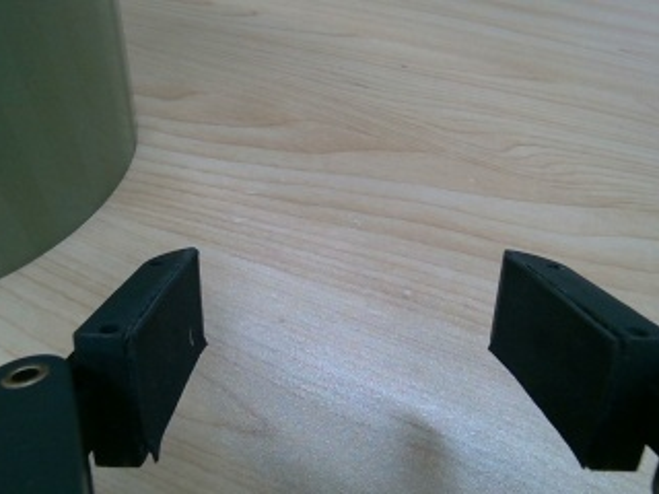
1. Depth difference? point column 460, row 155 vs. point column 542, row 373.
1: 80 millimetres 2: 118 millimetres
2
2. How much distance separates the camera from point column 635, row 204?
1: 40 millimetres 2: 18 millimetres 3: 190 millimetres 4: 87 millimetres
3
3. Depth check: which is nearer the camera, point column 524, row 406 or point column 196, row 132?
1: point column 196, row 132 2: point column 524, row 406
2
